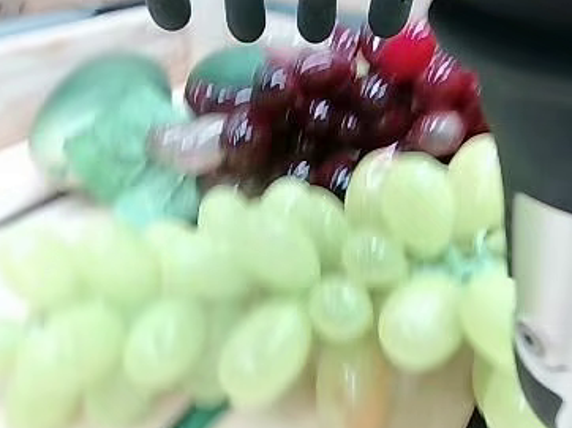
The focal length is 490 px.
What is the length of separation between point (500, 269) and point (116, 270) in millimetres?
112

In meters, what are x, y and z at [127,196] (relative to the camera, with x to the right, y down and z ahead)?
(-0.069, -0.008, 0.221)

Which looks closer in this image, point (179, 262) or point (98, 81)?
point (179, 262)

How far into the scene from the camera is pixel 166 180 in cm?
22.3

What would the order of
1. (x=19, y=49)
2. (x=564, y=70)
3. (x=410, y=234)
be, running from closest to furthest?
(x=564, y=70) → (x=410, y=234) → (x=19, y=49)

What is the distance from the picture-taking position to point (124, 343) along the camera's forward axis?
151 mm

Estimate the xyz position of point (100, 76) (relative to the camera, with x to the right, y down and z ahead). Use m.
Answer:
(-0.091, -0.068, 0.245)

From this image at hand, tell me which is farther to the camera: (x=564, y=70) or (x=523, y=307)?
(x=523, y=307)

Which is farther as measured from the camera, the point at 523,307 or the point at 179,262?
the point at 179,262

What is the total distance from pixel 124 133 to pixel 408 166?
0.133 meters

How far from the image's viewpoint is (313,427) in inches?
6.16

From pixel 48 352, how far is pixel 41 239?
3.5cm

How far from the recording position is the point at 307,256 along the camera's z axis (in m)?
0.149

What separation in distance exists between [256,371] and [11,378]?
7.7 centimetres

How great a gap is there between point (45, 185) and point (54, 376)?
0.140 m

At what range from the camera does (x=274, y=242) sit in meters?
0.148

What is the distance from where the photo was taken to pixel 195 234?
163mm

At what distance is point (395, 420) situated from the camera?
158 millimetres

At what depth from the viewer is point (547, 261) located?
2.60 inches

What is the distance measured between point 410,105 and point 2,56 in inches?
8.35

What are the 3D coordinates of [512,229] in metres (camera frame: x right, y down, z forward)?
(0.032, 0.002, 0.069)

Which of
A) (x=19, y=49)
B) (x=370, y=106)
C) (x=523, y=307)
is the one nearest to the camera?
(x=523, y=307)

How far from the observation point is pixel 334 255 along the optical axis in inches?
6.07
